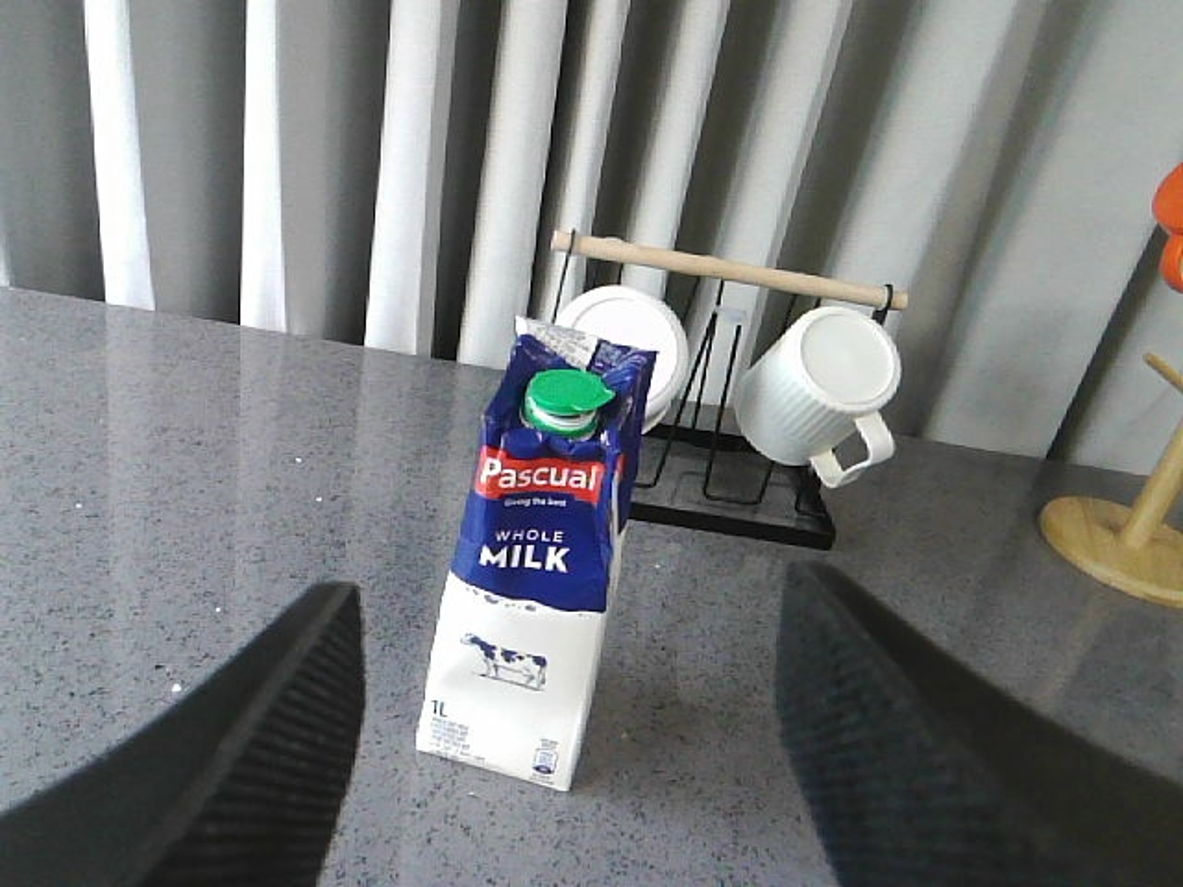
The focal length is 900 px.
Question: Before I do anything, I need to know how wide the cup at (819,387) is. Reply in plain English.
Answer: 0.115 m

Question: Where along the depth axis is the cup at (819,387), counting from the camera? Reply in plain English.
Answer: I'd estimate 0.569 m.

